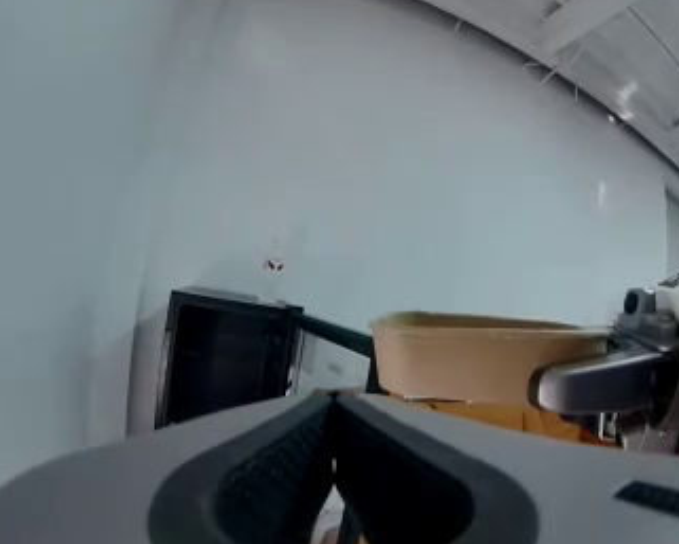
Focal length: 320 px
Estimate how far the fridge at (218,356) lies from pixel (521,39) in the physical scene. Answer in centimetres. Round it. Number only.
233
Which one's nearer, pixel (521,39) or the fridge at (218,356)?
fridge at (218,356)
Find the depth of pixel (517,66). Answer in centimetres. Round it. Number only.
168
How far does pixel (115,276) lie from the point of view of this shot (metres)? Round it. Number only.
1.02
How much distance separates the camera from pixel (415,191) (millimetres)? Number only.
1465
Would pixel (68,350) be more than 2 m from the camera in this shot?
no
